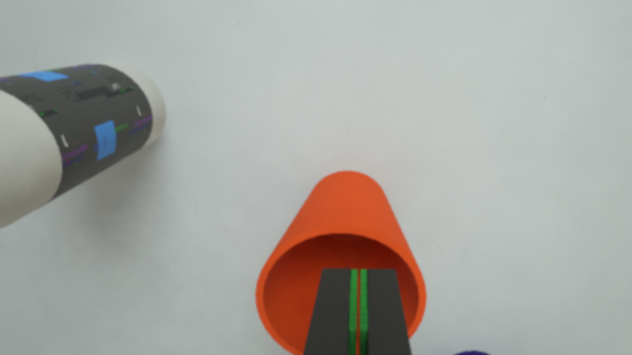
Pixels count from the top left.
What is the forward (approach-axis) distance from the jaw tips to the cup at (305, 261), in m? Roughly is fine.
0.06 m

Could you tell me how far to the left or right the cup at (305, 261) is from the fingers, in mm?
29 mm left

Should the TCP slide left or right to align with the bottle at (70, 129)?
left

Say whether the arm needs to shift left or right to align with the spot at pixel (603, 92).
right

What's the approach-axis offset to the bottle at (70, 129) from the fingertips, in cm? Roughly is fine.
3 cm

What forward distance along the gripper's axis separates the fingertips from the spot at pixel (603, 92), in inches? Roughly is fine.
4 in

